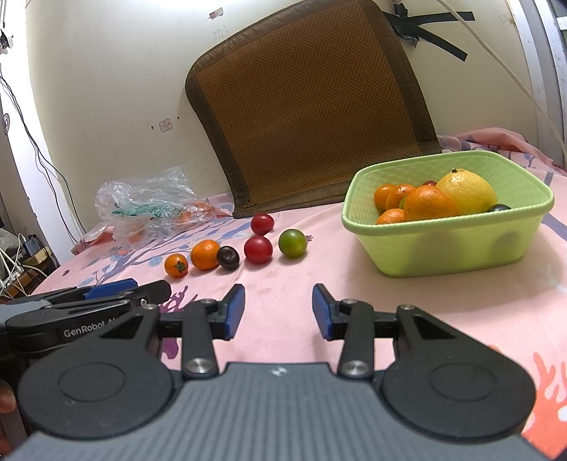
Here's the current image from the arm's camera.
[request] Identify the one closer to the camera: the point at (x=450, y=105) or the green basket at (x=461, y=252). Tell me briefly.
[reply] It looks like the green basket at (x=461, y=252) is nearer.
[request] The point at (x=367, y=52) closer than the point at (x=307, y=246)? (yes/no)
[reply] No.
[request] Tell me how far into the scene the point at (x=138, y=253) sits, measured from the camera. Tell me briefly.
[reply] Approximately 45.3cm.
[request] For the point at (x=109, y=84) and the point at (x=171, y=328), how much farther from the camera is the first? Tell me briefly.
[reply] About 41.2cm further away.
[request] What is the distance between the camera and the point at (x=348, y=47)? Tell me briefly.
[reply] Estimated at 34.3cm.
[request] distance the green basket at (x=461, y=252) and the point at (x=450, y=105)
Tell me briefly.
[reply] Close to 35.0cm.
